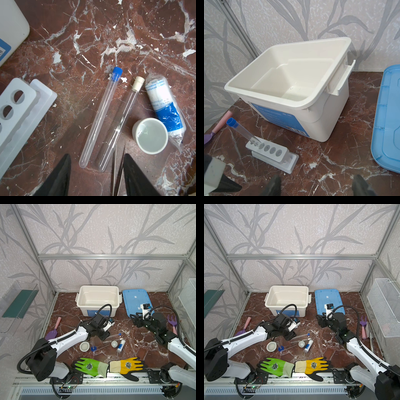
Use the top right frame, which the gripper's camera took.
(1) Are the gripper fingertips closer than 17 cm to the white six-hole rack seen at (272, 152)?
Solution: No
